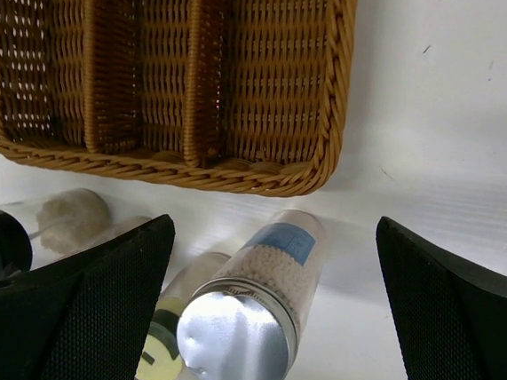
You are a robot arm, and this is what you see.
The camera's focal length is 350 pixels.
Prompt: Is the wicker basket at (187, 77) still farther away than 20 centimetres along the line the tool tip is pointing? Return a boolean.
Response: false

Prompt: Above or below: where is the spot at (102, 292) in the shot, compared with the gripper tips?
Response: below

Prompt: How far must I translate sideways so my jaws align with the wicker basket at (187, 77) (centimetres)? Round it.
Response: left: 6 centimetres

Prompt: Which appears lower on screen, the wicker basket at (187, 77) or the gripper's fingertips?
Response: the gripper's fingertips

